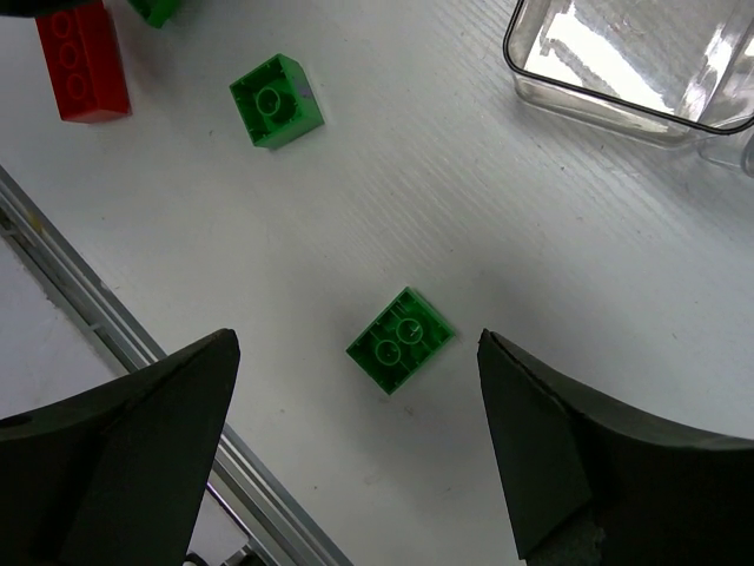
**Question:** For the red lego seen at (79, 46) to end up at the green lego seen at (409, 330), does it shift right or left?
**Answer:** right

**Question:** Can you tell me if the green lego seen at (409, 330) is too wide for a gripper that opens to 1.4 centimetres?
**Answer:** Yes.

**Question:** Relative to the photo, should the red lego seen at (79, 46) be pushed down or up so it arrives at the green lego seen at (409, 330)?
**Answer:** down

